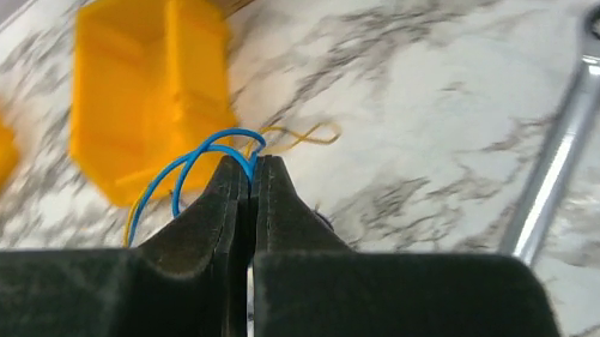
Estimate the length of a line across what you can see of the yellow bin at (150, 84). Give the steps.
Physical span ≈ 16.2 cm
Edges: (71, 133), (222, 17)
Span in pixels = √((222 - 71)² + (133 - 17)²) = 190 px
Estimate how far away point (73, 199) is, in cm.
48.5
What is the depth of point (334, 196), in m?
0.340
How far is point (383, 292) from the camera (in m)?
0.032
